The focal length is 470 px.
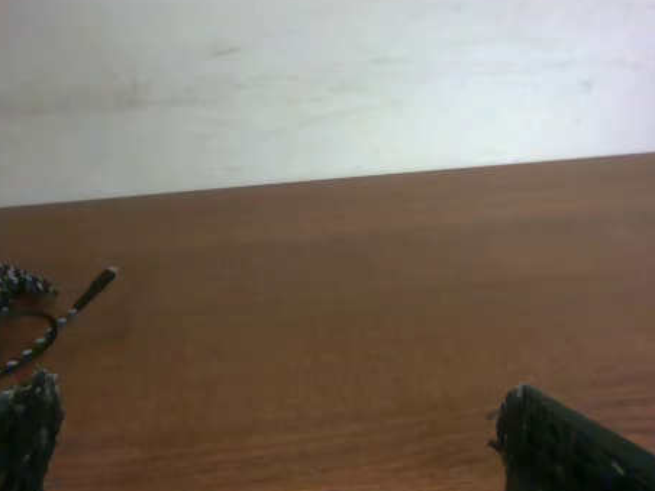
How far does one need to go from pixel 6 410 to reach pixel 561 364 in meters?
0.347

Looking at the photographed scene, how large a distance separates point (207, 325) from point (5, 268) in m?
0.205

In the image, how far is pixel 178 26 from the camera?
20.42 inches

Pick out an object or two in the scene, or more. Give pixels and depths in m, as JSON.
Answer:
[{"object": "white wall", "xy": [287, 80], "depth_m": 0.565}]

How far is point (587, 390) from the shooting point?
32.0 cm

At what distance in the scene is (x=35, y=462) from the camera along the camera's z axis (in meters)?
0.083

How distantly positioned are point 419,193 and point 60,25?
0.459 metres

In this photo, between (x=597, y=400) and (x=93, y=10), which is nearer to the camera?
(x=597, y=400)

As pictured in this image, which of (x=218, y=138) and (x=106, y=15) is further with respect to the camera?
(x=218, y=138)

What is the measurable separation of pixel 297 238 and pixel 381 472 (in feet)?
0.915

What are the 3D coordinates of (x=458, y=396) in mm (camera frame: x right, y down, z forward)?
(85, 99, 317)

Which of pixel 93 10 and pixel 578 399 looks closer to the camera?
pixel 578 399

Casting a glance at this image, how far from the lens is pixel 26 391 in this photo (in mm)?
81

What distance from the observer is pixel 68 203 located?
59.7 cm

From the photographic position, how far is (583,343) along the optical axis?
0.358 metres

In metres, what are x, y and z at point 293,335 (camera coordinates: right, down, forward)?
(-0.027, 0.071, 0.371)

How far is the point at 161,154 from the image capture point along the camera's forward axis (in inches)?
23.19

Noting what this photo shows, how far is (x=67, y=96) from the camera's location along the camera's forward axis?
53.8 centimetres
